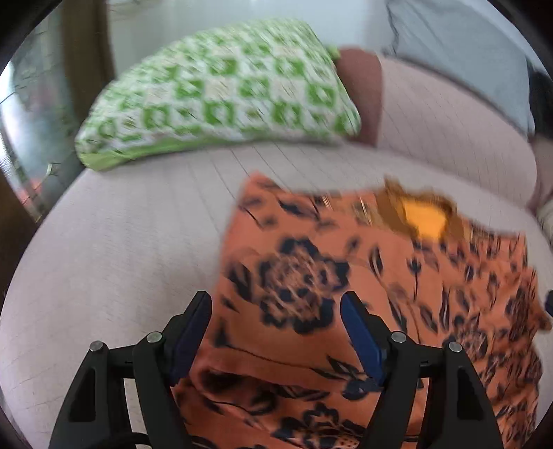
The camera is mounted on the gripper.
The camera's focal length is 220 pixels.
Please report the distance between the lens and the green-and-white checked pillow at x=219, y=92.
Answer: 24.9 centimeters
When you look at this picture and think about how far things are from the camera, which would you say is nearer, the point at x=325, y=125 or the garment at x=363, y=277?
Answer: the garment at x=363, y=277
What's the distance to the point at x=403, y=343 from the camera position?
Answer: 6.4 centimeters
Under 19 centimeters from the camera, the point at x=186, y=396?
Answer: yep
Range to the point at x=450, y=166?
Answer: 35.9 centimeters
For the point at x=388, y=167 and the point at x=319, y=412, whose distance to the camera is larger?
Answer: the point at x=388, y=167
The point at x=324, y=310 — depth?
Answer: 13.6 centimeters
